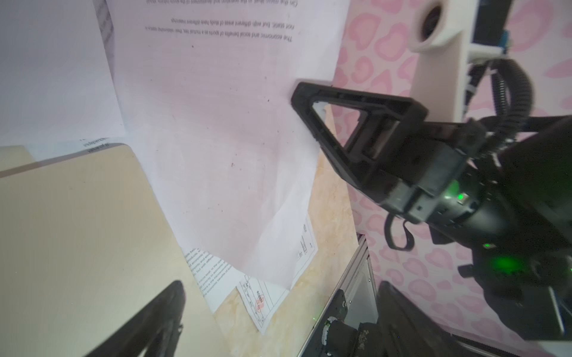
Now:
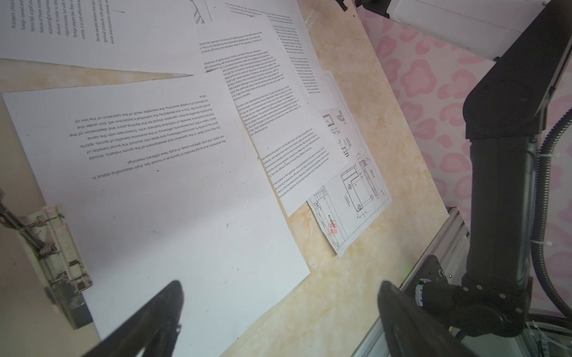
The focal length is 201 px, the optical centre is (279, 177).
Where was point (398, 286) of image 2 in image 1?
[310, 330]
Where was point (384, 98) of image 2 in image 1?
hidden
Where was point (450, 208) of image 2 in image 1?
[360, 235]
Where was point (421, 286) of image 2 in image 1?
[327, 327]
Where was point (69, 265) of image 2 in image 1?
out of view
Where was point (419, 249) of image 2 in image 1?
[330, 288]
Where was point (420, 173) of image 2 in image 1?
[344, 212]
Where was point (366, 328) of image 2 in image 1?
out of view
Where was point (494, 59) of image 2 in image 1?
moved
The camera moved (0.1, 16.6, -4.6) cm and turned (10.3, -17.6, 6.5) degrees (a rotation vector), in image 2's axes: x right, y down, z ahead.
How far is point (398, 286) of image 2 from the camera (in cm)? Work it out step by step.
Same point in image 1: (310, 330)
Lens distortion: small, but non-square pixels can throw off triangulation
Depth by eye ~ 36.3 cm
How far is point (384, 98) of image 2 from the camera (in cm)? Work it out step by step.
Same point in image 1: hidden, so can't triangulate
Depth by eye ~ 51.4 cm
